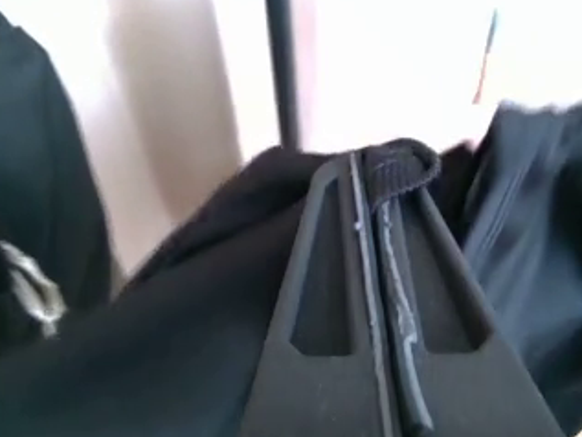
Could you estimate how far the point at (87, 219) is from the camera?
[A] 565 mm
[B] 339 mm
A
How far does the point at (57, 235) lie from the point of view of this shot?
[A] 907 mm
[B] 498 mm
B
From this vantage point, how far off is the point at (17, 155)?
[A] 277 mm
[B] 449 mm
B
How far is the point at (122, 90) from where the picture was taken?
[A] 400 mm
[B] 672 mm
B
